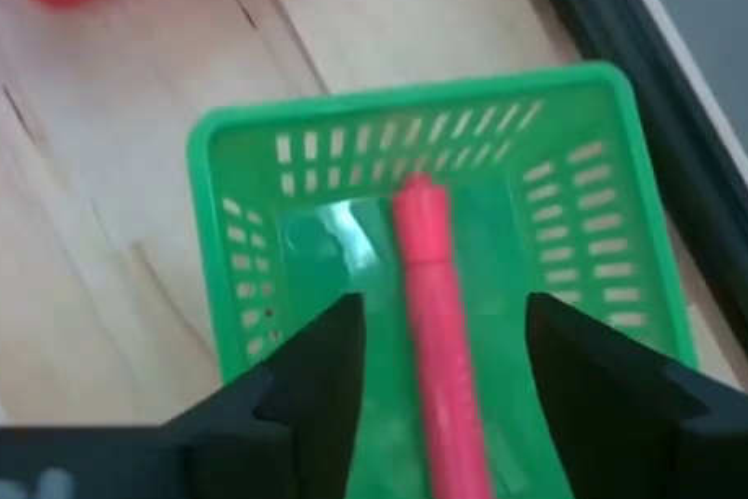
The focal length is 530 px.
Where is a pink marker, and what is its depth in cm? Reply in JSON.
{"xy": [455, 455], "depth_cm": 15.9}
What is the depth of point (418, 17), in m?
0.20
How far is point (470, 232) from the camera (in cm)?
18.5
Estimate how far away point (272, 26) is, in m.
0.18
